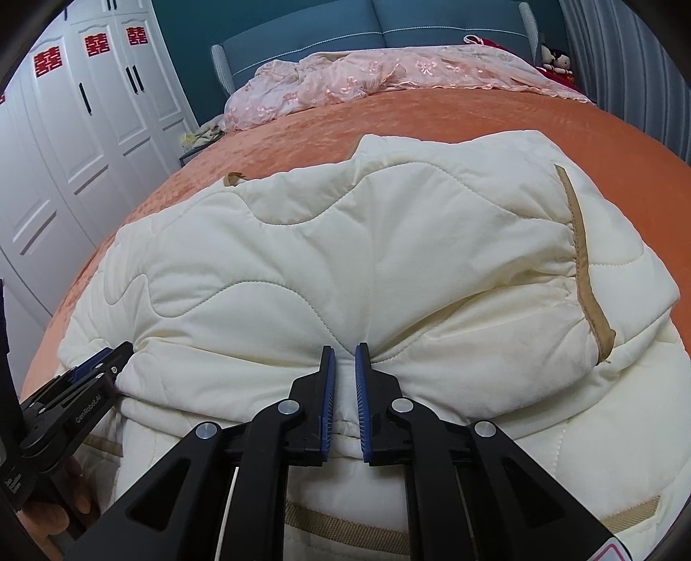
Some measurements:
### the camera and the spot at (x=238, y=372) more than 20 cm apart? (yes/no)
no

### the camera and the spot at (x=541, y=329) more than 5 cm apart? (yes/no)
yes

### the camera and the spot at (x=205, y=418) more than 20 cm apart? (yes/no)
no

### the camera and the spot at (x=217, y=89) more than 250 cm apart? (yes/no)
no

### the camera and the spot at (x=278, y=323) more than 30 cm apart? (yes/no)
no

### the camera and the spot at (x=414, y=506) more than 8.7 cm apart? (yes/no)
no

